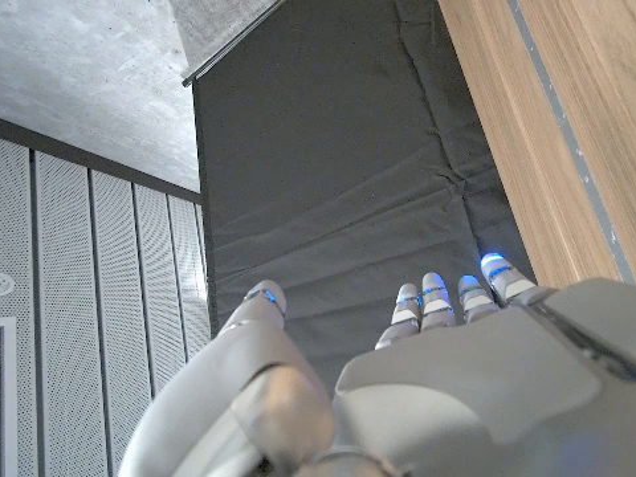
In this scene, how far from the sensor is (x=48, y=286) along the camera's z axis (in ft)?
4.118

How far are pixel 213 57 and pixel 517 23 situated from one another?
1147mm

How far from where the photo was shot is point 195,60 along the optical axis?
1.208 meters

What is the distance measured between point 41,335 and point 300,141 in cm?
114.8

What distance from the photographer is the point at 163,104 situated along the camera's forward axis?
54.04 inches

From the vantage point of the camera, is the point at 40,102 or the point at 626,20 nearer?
the point at 626,20

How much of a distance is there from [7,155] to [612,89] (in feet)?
5.757

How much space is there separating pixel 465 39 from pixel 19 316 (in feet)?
5.078

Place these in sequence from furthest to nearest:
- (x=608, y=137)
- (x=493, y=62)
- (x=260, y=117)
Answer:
(x=260, y=117) → (x=493, y=62) → (x=608, y=137)

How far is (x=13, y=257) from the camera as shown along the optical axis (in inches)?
47.21

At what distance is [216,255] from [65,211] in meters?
0.854

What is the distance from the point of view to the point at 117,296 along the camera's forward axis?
1.455 meters

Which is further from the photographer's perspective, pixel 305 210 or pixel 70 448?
pixel 70 448

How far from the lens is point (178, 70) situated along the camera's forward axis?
48.62 inches

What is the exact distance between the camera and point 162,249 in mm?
1730

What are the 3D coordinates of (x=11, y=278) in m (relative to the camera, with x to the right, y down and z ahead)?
(-1.055, 0.135, 1.175)

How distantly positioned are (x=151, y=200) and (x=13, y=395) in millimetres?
960

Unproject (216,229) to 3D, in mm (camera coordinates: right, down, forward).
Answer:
(-317, -22, 999)

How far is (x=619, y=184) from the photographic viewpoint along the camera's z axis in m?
0.191

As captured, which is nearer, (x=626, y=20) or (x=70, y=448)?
(x=626, y=20)

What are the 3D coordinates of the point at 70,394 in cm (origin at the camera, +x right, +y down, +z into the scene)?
(-90.5, 53.7, 120.2)

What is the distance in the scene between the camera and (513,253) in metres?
0.536

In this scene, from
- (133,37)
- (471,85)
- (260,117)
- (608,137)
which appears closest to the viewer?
(608,137)
